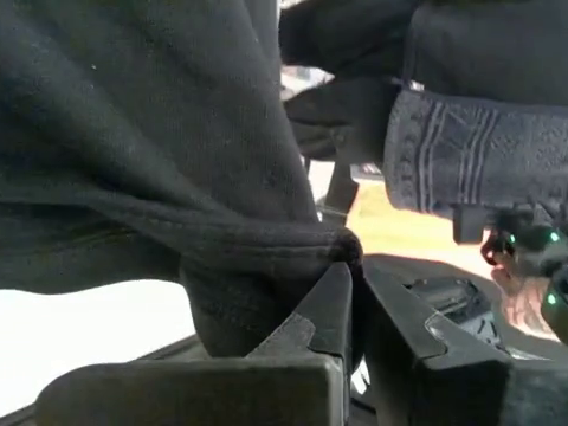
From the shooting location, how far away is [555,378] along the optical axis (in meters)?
0.033

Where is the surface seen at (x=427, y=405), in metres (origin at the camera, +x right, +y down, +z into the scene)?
(0.020, 0.027, 0.052)

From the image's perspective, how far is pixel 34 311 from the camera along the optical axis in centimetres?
16.0

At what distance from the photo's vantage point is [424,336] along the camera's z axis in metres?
0.063

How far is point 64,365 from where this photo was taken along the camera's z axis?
17.8cm

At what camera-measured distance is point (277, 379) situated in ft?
0.116

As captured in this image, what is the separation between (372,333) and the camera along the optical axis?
8.3 centimetres

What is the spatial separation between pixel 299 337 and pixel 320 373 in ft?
0.101

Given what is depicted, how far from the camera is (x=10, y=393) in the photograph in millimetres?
159

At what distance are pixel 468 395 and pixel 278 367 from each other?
2.2 centimetres

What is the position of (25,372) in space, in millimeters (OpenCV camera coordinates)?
(-104, 64, 163)

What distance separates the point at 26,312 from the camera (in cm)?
15.7

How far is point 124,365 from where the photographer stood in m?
0.037

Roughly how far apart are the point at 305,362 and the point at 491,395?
1.9cm

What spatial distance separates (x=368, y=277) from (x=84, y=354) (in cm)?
15.5

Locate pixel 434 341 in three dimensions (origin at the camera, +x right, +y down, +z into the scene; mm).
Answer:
(25, 21, 61)
